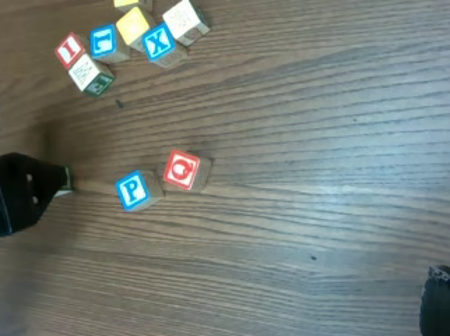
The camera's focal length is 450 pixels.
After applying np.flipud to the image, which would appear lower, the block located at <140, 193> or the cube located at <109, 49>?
the cube
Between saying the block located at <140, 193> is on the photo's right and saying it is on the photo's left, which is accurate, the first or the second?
the second
